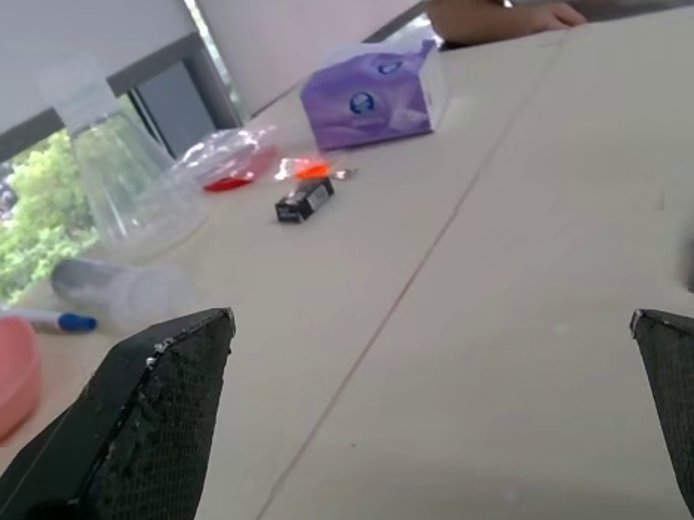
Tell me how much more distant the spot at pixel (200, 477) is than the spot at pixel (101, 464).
24 millimetres.
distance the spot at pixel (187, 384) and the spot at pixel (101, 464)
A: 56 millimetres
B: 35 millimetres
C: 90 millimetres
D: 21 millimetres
D
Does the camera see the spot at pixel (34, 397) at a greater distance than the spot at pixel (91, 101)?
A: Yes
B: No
B
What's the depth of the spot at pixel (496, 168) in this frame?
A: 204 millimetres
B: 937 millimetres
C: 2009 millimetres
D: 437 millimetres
D
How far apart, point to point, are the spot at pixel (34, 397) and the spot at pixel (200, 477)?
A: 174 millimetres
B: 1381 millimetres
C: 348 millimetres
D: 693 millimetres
C
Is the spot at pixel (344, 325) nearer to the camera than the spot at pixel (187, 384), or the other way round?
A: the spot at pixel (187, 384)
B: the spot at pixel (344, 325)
A
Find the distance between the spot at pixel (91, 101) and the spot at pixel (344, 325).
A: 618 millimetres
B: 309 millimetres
B
